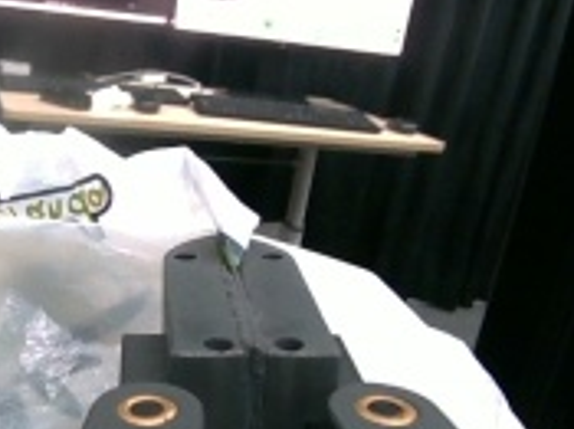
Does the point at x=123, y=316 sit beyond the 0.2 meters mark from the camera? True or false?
False
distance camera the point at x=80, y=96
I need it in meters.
1.44
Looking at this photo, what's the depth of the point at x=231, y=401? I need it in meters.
0.08
